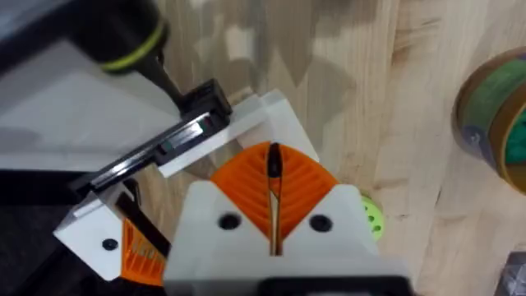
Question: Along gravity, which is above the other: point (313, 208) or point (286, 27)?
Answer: point (313, 208)

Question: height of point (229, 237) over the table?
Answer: 26.6 cm

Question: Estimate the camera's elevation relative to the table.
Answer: 34.5 cm

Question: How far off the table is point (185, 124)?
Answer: 19.4 cm

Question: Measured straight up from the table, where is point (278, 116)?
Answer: 17.6 cm

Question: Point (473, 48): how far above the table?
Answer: 0.0 cm

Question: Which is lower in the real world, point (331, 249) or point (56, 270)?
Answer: point (56, 270)

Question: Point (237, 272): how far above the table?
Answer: 28.0 cm

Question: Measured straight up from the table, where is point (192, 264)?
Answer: 27.7 cm

